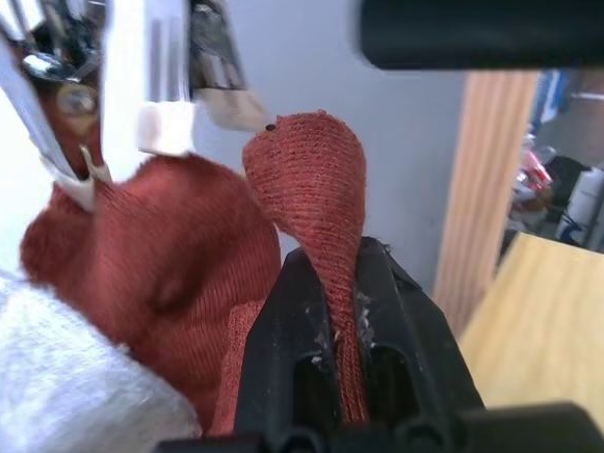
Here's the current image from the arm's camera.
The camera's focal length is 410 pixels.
Could you work out the distance between the surface at 425,2 and the rust-red sock @ 315,205? Use m. Digits only.
0.042
Could you work out the distance between the surface at 451,12 and the surface at 481,303? Use m. Digits only.
0.293
Could you work out the distance between the surface at 272,185 and the surface at 567,395? Use m. Digits only.
0.270
Could you work out the distance between the surface at 340,305 and the surface at 442,288? Use m. Digits only.
0.311
Please tell me whether the rust-red sock @ 315,205 or the surface at 442,288 is farther from the camera.
surface at 442,288
How far from the camera would you say the surface at 272,185 is? Use m. Digits only.
0.086
The surface at 481,303 or the surface at 425,2: which one is nearer the camera?
surface at 425,2
